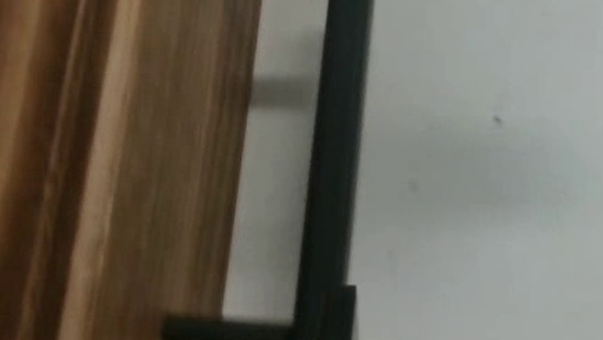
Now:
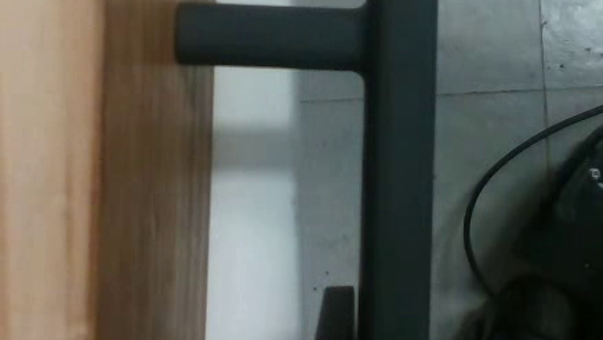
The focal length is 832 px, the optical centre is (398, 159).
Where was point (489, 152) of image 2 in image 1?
out of view
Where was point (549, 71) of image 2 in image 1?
out of view
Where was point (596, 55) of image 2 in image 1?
out of view
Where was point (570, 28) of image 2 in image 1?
out of view
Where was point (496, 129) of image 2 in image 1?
out of view
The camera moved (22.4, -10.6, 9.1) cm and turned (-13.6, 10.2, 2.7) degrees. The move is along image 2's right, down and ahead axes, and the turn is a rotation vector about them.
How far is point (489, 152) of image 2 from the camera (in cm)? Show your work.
Same point in image 1: out of view, so can't triangulate
Depth ≈ 82.0 cm
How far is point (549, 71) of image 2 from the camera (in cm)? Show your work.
Same point in image 1: out of view, so can't triangulate
Depth ≈ 82.4 cm
